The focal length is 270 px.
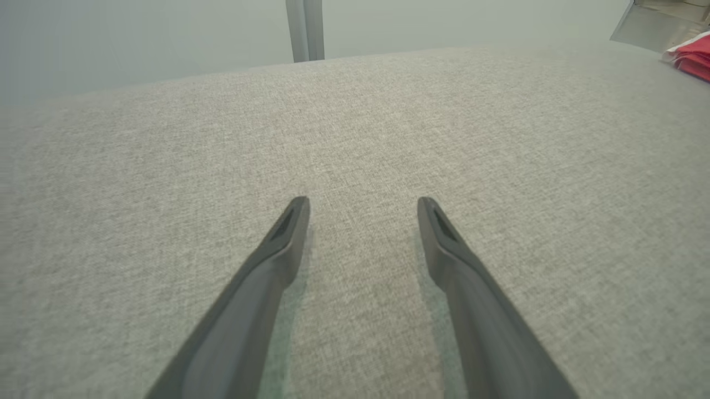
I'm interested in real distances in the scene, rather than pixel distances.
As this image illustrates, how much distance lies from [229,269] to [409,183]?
87mm

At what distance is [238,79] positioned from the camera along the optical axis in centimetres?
23.4

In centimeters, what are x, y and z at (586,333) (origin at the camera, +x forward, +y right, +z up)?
(8.8, 7.8, -4.9)

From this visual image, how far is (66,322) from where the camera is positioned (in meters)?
0.084

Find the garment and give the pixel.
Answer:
[693, 56]

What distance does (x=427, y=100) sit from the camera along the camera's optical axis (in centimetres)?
19.7

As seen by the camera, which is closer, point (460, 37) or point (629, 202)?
point (629, 202)

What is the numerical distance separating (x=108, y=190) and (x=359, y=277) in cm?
12.8

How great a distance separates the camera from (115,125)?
17.1 centimetres

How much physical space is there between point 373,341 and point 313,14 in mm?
597

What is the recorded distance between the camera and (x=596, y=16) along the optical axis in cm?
76.3

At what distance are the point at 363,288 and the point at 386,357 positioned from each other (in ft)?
0.075

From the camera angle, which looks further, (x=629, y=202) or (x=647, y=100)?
(x=647, y=100)

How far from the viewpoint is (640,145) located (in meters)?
0.165

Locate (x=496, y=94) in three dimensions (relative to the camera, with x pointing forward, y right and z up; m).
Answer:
(0.208, 0.110, 0.075)

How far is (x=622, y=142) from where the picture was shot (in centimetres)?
16.7

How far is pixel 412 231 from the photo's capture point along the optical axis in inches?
4.45

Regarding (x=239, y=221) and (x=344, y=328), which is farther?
(x=239, y=221)
